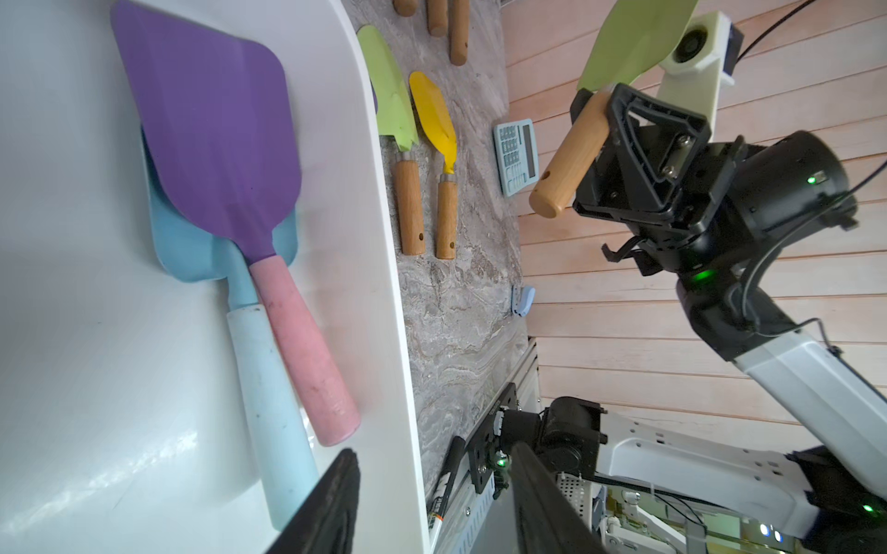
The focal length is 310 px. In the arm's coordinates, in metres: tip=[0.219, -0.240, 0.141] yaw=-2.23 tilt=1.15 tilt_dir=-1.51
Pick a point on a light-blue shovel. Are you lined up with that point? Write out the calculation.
Light-blue shovel: pixel (268, 408)
Going straight down, the gripper lands at: (253, 420)
Offset right in the image: about 0.005 m
Offset up in the image: about 0.005 m
Image right, in the arm's axes = (cos(yaw), sin(yaw)) = (cos(-2.23), sin(-2.23)) = (-0.612, -0.790)
Image up, in the arm's axes = (-sin(yaw), cos(yaw)) = (0.790, -0.612)
Move = offset right * image right + offset up * image up = 0.005 * (-0.612, -0.790) + 0.005 * (0.790, -0.612) = (0.001, -0.007) m
Goal = tip + move = (0.219, -0.240) + (0.001, -0.007) = (0.220, -0.247) m
Distance to move = sqrt(0.001^2 + (-0.007)^2) = 0.007 m
Lined up (within 0.02 m)? 0.007 < 0.02, so yes
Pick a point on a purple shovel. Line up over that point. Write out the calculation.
Purple shovel: pixel (216, 144)
Going straight down, the gripper lands at: (253, 420)
Offset right in the image: about -0.025 m
Offset up in the image: about 0.119 m
Image right, in the arm's axes = (cos(yaw), sin(yaw)) = (cos(-2.23), sin(-2.23)) = (-0.612, -0.790)
Image up, in the arm's axes = (-sin(yaw), cos(yaw)) = (0.790, -0.612)
Move = offset right * image right + offset up * image up = -0.025 * (-0.612, -0.790) + 0.119 * (0.790, -0.612) = (0.109, -0.053) m
Goal = tip + move = (0.219, -0.240) + (0.109, -0.053) = (0.328, -0.293) m
Distance to move = sqrt(0.109^2 + (-0.053)^2) = 0.121 m
Lined up before the move (within 0.02 m)? 0.121 >= 0.02, so no
